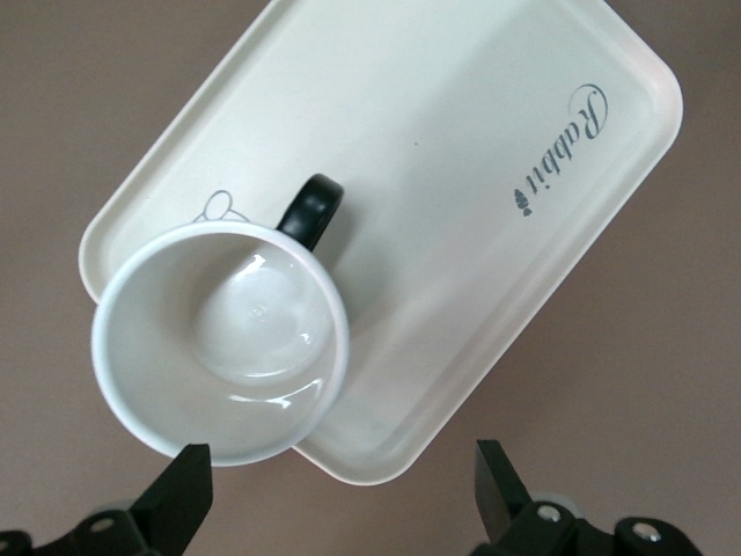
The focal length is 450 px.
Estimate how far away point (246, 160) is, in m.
0.250
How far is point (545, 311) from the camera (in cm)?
27.5
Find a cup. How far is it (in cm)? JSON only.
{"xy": [220, 342], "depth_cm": 25.4}
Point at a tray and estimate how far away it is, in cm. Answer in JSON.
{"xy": [488, 130], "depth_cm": 26.2}
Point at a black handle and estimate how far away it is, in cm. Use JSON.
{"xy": [307, 217], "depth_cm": 18.5}
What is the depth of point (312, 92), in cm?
25.1
